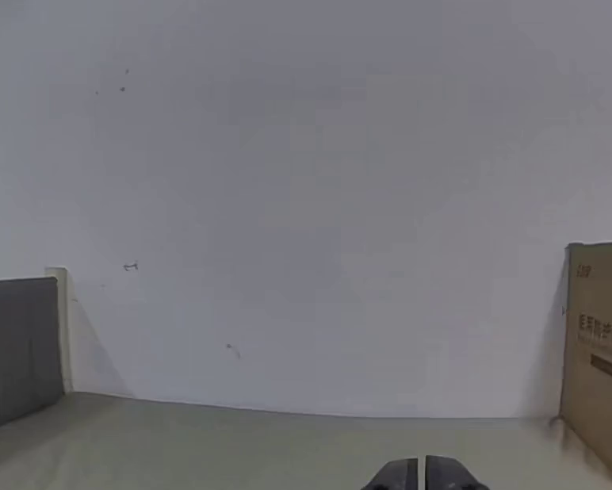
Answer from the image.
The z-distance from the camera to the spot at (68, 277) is 136 centimetres.
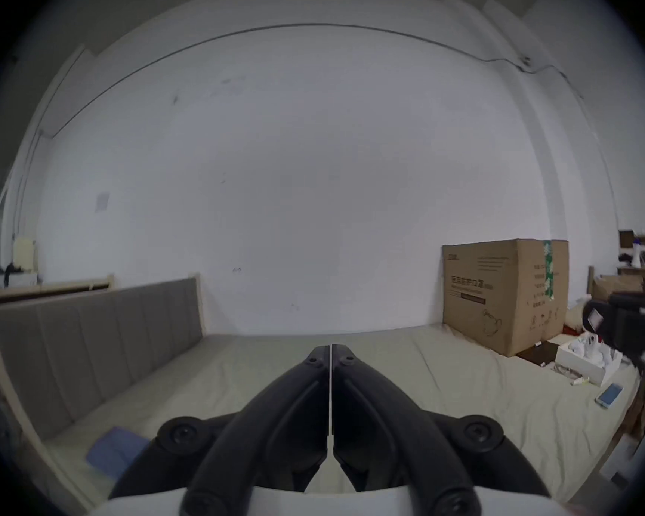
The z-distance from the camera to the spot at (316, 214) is 118 centimetres.
